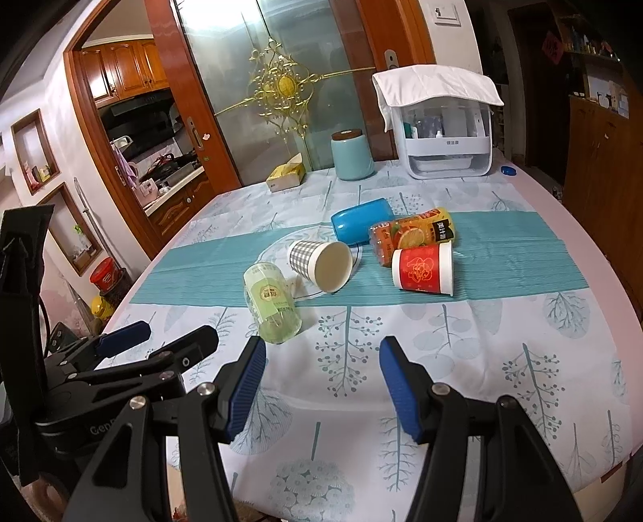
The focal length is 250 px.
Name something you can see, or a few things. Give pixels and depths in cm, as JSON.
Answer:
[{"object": "grey checked paper cup", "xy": [320, 260], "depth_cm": 32.4}, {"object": "blue plastic cup", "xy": [361, 220], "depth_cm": 39.2}, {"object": "orange juice bottle", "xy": [414, 235], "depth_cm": 33.2}, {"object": "red paper cup", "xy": [422, 270], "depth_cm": 27.9}, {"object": "green-label bottle", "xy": [272, 301], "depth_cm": 29.3}]

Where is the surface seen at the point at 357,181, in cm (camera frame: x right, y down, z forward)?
(9.7, -26.6, 64.5)

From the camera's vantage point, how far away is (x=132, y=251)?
1.300 meters

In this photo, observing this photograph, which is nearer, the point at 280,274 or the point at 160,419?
the point at 160,419

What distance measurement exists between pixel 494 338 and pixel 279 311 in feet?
0.854

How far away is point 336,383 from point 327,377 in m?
0.014

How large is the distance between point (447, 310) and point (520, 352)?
114 millimetres

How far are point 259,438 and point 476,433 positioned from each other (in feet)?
0.774

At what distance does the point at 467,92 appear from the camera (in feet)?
1.180

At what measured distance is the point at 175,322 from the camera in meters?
0.400

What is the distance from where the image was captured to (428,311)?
0.292 metres

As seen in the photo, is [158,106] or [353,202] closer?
[353,202]

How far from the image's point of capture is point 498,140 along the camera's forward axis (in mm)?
2049

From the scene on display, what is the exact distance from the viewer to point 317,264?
0.323 meters

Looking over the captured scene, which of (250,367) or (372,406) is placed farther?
(372,406)

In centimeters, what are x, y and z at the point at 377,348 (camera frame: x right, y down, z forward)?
(6.4, 8.4, 27.5)

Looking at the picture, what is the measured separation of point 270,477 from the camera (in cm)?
18.5

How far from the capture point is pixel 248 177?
35.19 inches
